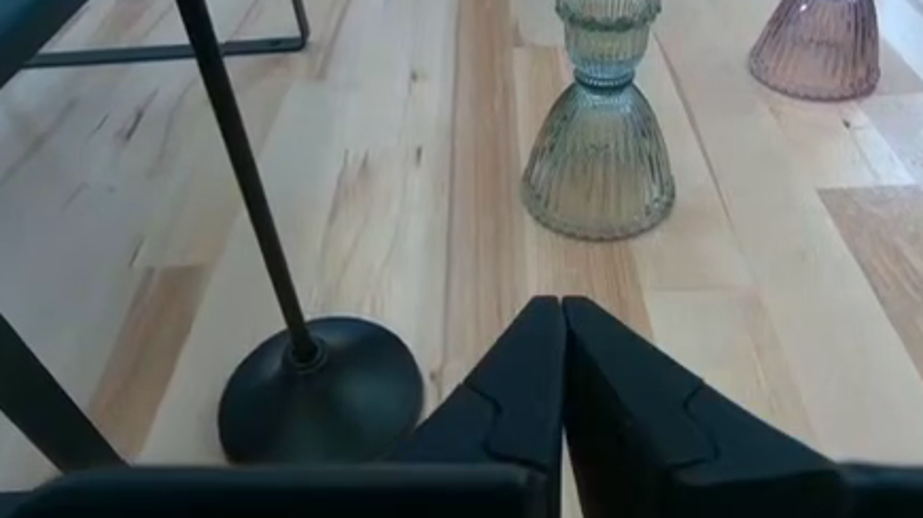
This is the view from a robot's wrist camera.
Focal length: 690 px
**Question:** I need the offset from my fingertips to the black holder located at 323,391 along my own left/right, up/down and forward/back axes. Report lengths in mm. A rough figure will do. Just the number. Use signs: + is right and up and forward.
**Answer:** (-70, -78, +97)

